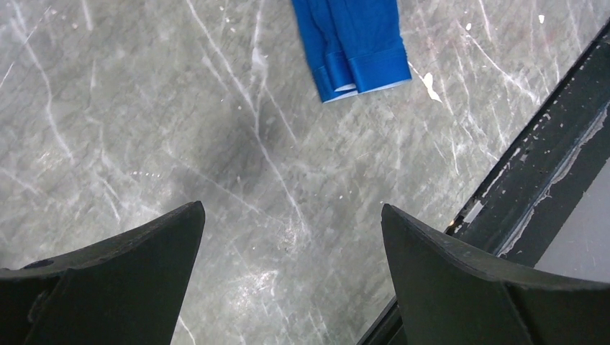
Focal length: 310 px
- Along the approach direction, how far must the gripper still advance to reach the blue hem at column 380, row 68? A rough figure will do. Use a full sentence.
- Moving straight along its axis, the tool tip reaches the level of the blue hem at column 380, row 68 after 0.16 metres.
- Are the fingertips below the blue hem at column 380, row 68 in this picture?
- Yes.
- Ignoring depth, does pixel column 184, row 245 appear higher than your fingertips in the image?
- No.
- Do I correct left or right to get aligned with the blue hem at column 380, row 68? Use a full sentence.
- The side of the gripper that the blue hem at column 380, row 68 is on is the right.
